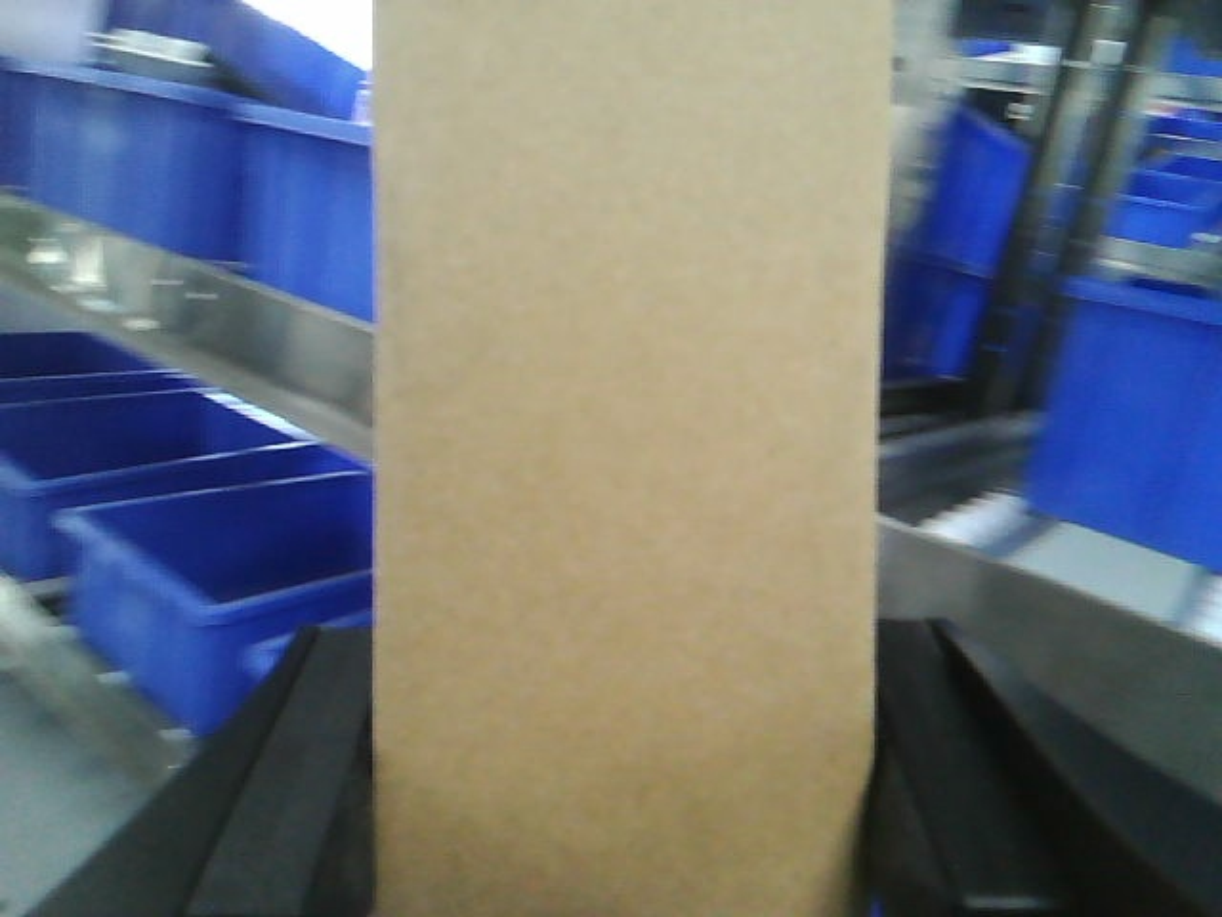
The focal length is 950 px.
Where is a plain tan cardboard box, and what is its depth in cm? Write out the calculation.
Position in the image: (631, 419)
Opposite edges: (377, 458), (873, 458)
Span in pixels = 873 - 377 = 496 px
Physical span: about 5.5 cm
Distance = focal length * physical span / span in pixels = 950 * 5.5 / 496 = 10.5 cm
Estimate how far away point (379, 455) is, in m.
0.099
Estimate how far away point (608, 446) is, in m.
0.102
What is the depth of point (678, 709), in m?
0.102
